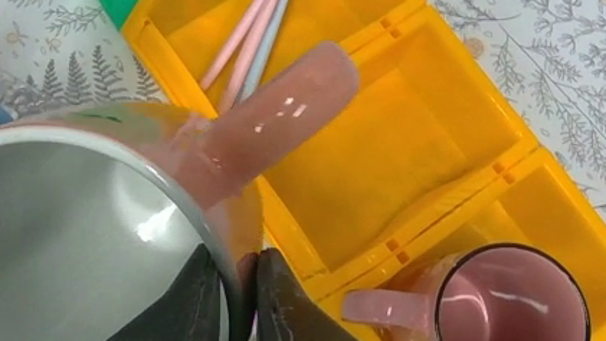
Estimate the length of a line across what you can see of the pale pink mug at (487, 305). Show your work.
Physical size ≈ 13.1 cm
Edges: (343, 305), (586, 305)
Size in the image = 586 - 343 = 243 px
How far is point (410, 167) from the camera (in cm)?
47.4
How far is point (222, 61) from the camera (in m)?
0.460
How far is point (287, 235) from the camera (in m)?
0.418
